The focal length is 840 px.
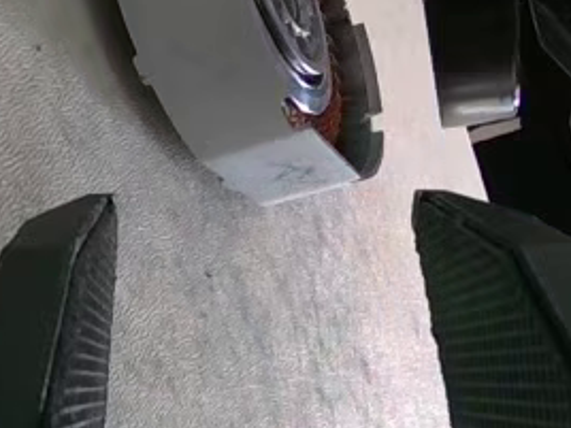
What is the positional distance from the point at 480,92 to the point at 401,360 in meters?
0.13

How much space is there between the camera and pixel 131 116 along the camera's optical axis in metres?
0.15

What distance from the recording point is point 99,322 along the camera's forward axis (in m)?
0.10

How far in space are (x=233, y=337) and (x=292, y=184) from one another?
1.30 inches

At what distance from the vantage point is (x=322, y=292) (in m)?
0.22

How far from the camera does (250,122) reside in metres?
0.15

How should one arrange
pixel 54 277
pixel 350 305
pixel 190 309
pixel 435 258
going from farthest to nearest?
pixel 350 305
pixel 190 309
pixel 435 258
pixel 54 277

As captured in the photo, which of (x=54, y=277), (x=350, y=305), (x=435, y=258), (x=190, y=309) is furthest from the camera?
(x=350, y=305)

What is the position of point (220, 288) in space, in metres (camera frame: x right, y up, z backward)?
(-0.013, -0.015, -0.168)

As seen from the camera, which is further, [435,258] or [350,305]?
[350,305]

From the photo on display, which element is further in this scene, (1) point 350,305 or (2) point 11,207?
(1) point 350,305

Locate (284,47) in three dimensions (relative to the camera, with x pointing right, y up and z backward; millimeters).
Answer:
(0, 33, -164)

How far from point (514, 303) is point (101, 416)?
50 mm

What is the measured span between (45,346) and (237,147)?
3.62 inches

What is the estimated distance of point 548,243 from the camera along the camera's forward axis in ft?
0.27

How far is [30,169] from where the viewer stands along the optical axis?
0.393 ft

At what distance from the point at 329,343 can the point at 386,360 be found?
0.04 m

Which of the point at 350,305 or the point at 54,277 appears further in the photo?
the point at 350,305

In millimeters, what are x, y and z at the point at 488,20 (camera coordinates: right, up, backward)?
(35, 34, -147)

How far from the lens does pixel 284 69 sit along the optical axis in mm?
154

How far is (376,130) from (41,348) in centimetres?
14.4

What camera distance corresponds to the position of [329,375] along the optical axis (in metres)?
0.21

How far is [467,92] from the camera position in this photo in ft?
0.52
